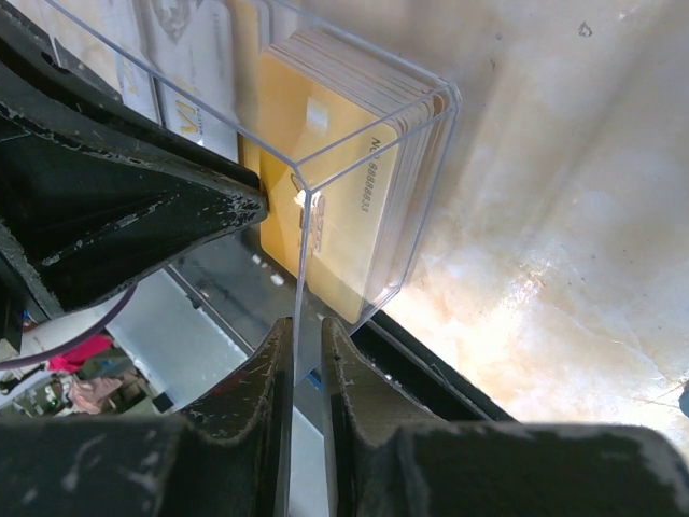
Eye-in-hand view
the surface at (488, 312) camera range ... 17cm
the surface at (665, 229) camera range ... 11cm
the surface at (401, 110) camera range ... 12cm
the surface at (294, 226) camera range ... 17cm
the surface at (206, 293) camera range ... 35cm
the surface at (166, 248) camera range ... 16cm
